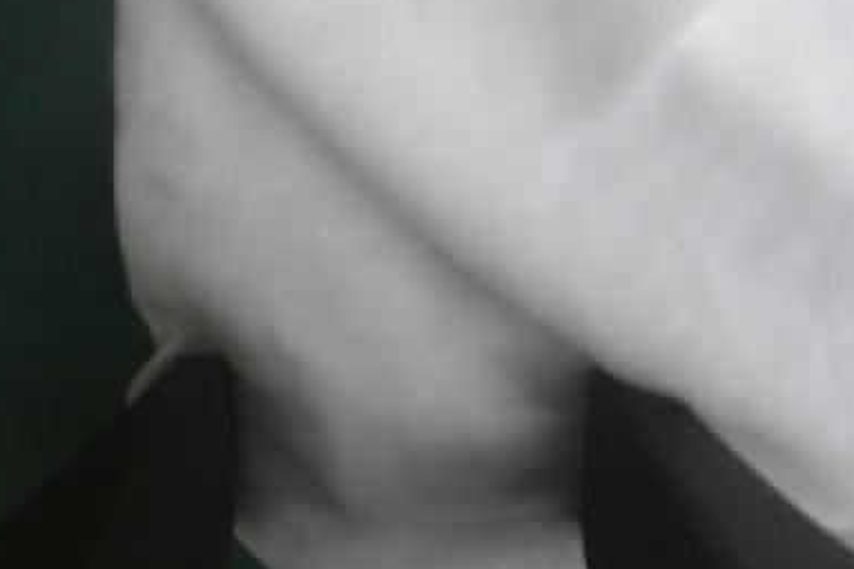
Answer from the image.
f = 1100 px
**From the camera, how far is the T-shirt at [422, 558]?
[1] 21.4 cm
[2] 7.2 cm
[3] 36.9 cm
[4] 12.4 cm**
[4]

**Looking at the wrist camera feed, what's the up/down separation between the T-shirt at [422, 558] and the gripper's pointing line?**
Down 1.3 cm

